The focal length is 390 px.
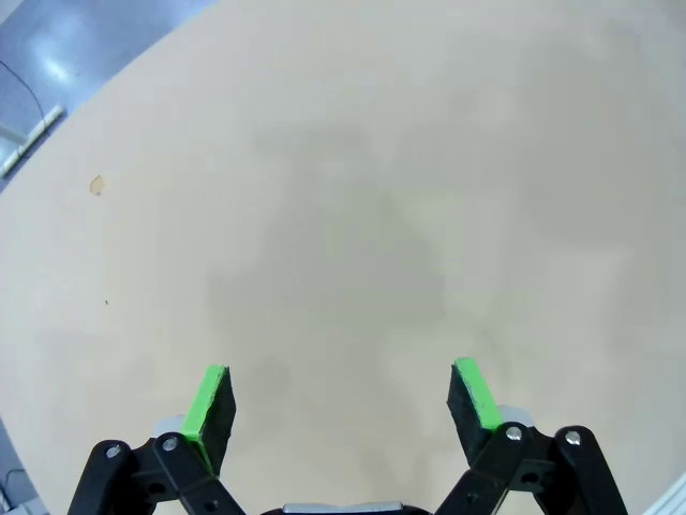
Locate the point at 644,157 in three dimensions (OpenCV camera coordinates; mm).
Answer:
(248, -89, 240)

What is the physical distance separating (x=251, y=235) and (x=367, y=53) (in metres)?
0.168

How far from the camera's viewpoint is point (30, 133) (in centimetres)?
140.8

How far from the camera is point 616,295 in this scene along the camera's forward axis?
0.766 feet

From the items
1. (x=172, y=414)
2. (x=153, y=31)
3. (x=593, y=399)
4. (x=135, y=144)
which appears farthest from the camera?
(x=153, y=31)

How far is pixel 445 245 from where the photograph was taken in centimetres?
25.2

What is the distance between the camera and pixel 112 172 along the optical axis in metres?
0.290

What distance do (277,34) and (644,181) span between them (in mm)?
326

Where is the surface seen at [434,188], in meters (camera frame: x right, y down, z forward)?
(0.064, -0.053, 0.257)

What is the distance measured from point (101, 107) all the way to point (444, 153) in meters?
0.313

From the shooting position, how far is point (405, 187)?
0.259 m

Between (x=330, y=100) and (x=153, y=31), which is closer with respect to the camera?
(x=330, y=100)

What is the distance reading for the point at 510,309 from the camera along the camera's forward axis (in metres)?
0.243

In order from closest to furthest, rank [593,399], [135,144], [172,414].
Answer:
[593,399], [172,414], [135,144]

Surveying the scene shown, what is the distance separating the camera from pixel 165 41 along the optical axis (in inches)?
11.85

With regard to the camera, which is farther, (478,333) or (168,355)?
(168,355)

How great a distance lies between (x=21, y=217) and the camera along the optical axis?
0.301 metres

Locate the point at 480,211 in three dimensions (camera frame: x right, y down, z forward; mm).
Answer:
(95, -36, 252)

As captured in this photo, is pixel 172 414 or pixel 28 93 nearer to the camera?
pixel 172 414

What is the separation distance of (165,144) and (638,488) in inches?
19.03

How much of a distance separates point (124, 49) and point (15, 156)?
0.745 m

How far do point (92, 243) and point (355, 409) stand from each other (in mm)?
252

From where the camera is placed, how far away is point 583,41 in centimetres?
25.6
